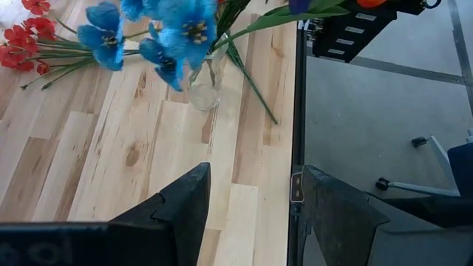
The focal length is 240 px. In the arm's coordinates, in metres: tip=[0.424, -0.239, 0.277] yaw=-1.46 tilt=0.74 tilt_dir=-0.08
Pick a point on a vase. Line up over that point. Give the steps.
Vase: pixel (204, 87)
Where the gripper would land: (216, 212)
Error right in the picture: about -0.029 m
Error up in the picture: about 0.204 m
Picture right, in the arm's axes = (cos(yaw), sin(yaw)) = (cos(-1.46), sin(-1.46)) = (0.111, -0.994)
Picture up, in the arm's axes = (-sin(yaw), cos(yaw)) = (0.994, 0.111)
Move = error right * picture right + error up * picture up = -0.029 * (0.111, -0.994) + 0.204 * (0.994, 0.111) = (0.200, 0.051) m
Target = tip + move = (0.424, -0.239) + (0.200, 0.051) = (0.624, -0.188) m
Distance to move = sqrt(0.200^2 + 0.051^2) = 0.206 m
Lined up to begin with (within 0.02 m)? 0.206 >= 0.02, so no
